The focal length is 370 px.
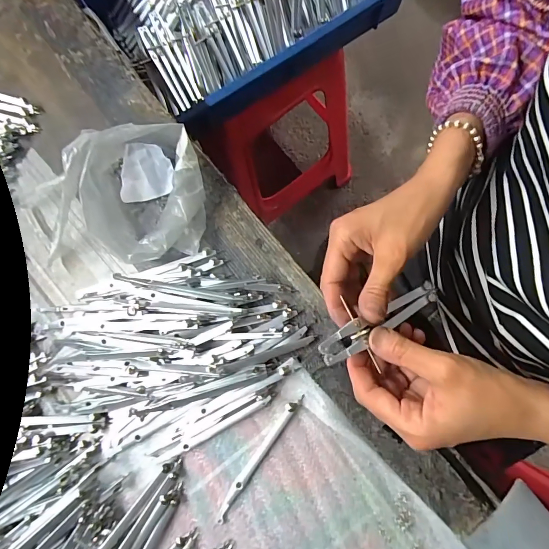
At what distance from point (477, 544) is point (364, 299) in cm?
22.2

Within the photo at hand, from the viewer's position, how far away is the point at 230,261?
0.366 m

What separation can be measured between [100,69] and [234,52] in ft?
0.619

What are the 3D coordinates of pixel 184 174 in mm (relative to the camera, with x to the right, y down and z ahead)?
(-83, -92, 342)

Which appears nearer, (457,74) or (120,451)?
(457,74)

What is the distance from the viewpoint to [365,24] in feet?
1.763

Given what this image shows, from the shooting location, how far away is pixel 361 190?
101.4 centimetres

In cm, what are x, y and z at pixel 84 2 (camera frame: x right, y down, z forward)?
(-27.0, -38.7, 52.9)

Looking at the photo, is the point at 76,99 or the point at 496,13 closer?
the point at 496,13

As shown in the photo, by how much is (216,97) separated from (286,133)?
59.9 centimetres

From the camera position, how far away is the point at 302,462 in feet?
1.057

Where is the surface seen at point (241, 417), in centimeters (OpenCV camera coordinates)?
(-3.0, 12.8, 33.2)

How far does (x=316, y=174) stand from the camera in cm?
88.2

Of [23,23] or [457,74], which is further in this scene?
[23,23]

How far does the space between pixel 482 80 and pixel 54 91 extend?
0.429 metres

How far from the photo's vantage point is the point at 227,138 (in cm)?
61.1

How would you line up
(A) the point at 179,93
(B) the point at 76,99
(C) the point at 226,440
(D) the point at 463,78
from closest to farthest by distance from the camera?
1. (D) the point at 463,78
2. (C) the point at 226,440
3. (B) the point at 76,99
4. (A) the point at 179,93

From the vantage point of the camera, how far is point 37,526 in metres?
0.303

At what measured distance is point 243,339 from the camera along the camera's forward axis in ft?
1.112

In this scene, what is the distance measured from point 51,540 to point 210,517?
5.06 inches

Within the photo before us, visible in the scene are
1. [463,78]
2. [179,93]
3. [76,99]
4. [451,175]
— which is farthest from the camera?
[179,93]

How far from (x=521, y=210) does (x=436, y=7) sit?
118.4 centimetres

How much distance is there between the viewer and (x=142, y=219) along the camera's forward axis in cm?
38.0
